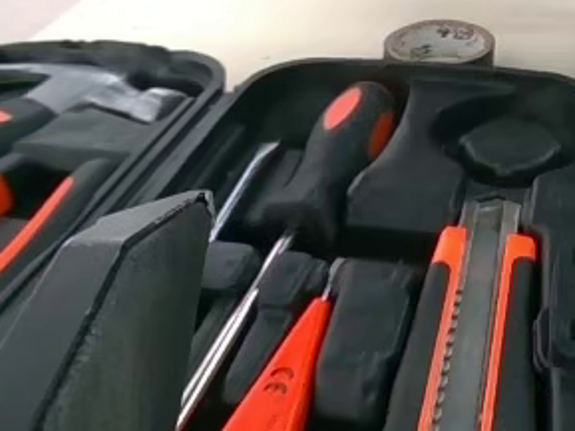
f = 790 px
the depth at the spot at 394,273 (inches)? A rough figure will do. Close to 9 inches.
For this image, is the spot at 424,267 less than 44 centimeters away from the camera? yes
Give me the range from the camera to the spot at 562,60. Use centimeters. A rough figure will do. The spot at 562,60 sits about 35 centimeters away.
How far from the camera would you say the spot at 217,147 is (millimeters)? It's about 294 millimeters away.
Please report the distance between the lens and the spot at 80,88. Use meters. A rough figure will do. Estimated at 0.34 meters.
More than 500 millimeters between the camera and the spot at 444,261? no
